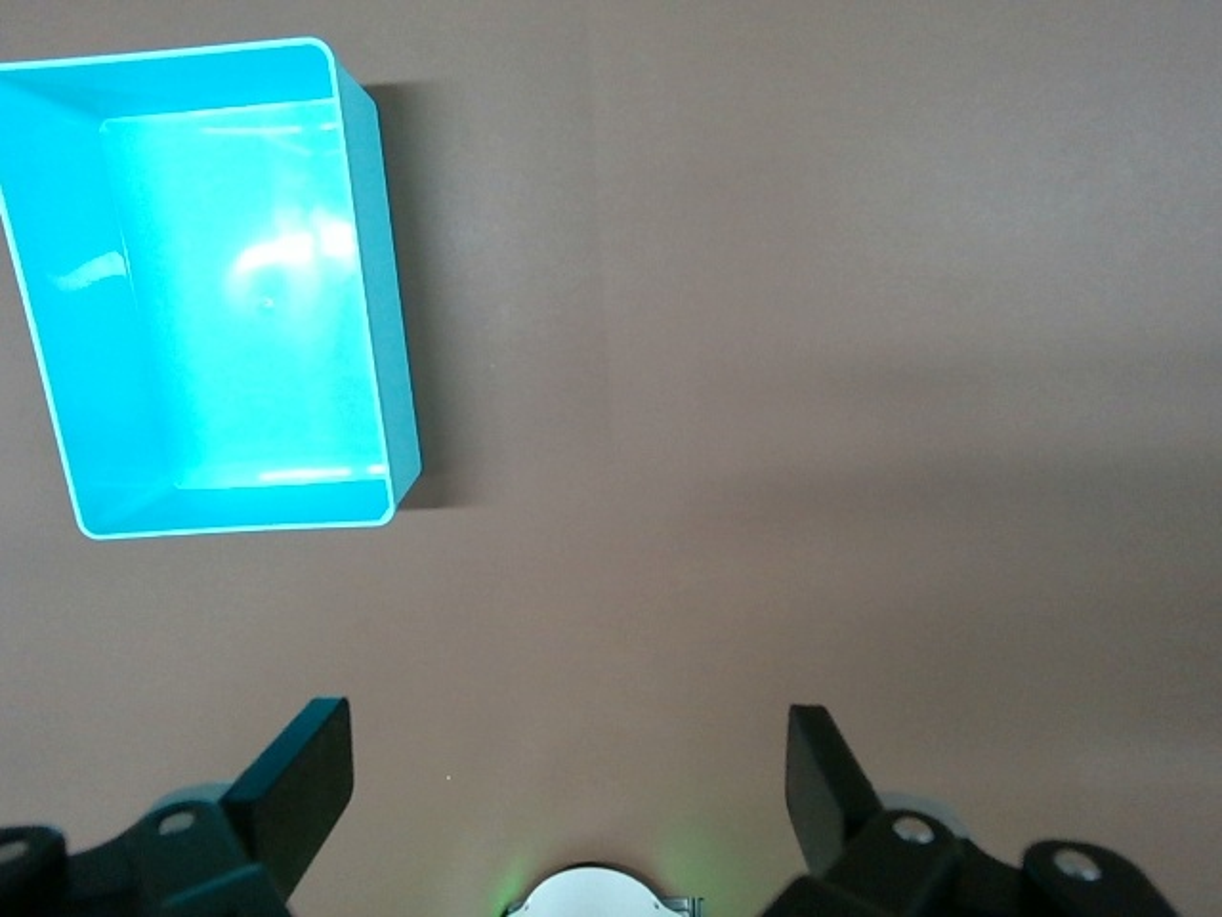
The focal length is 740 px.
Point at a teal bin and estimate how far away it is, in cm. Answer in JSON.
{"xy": [197, 214], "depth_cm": 58.5}
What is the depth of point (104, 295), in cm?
57.2
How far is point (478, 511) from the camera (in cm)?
63.3
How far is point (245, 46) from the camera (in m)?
0.463
